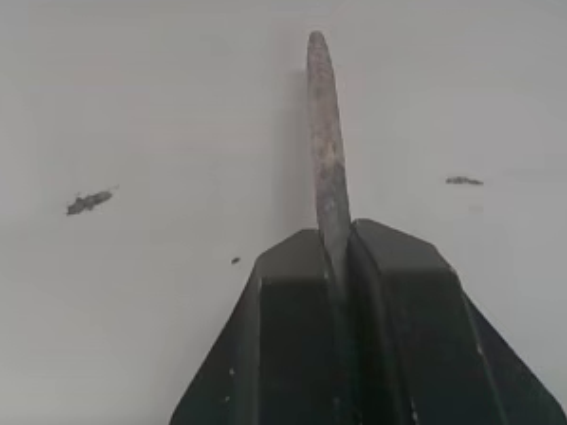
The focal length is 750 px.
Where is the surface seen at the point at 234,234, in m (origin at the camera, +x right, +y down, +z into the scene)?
(-0.007, 0.003, 0.111)

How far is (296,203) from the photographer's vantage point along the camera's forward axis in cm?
11.3

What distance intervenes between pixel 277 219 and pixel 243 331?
0.126ft

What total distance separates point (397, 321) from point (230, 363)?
17 mm

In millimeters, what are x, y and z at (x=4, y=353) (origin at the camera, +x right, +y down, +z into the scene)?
(-38, 19, 102)

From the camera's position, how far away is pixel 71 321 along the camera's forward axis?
10.5 centimetres

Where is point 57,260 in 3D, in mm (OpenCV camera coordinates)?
(-33, 7, 109)

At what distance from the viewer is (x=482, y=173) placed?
0.385 ft

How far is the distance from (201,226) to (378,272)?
0.040 m

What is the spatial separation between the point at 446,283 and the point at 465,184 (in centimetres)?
4.3

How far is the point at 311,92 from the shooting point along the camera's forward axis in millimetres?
119

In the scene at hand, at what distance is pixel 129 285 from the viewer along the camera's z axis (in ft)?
0.352

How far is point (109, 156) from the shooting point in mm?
117

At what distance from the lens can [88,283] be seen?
108mm

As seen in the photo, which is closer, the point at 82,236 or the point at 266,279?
the point at 266,279

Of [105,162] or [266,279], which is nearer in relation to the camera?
[266,279]

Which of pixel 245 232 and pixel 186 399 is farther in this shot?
pixel 245 232

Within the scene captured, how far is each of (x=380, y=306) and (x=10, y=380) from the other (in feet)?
0.180

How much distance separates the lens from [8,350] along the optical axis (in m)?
0.103

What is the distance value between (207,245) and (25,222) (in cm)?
2.8

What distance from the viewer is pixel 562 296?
108 millimetres
